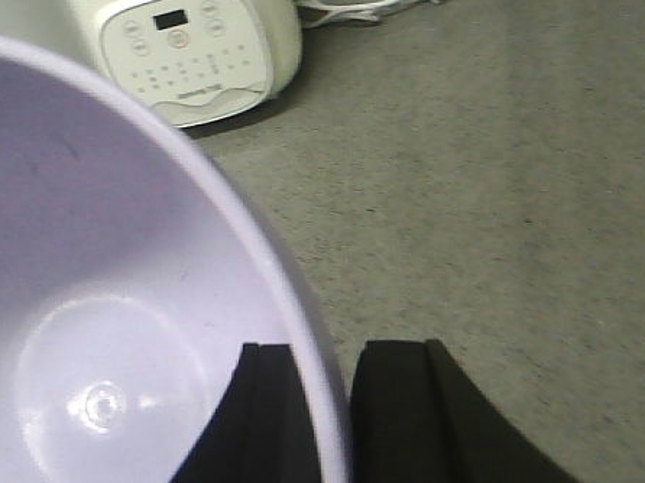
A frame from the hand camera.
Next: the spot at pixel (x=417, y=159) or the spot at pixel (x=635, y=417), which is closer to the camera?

spot at pixel (x=635, y=417)

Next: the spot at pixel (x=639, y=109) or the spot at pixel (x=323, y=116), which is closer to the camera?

spot at pixel (x=639, y=109)

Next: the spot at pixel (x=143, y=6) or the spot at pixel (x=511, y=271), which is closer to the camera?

spot at pixel (x=511, y=271)

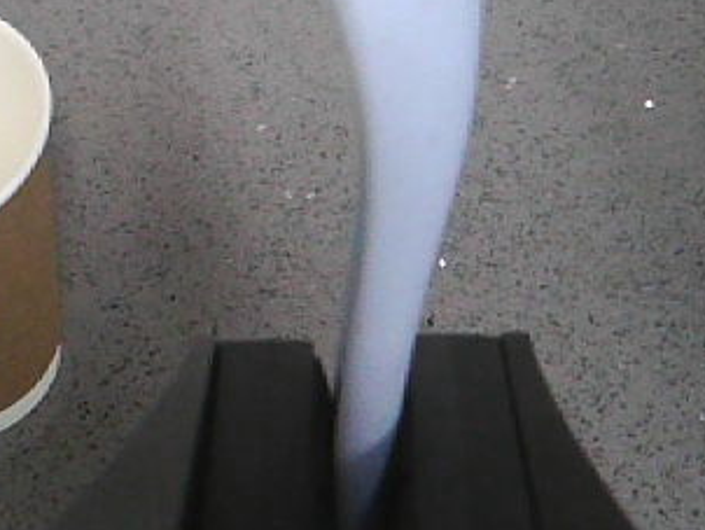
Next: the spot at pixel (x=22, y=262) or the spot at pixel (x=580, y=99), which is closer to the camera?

spot at pixel (x=22, y=262)

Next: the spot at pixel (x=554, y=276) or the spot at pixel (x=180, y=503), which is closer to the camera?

spot at pixel (x=180, y=503)

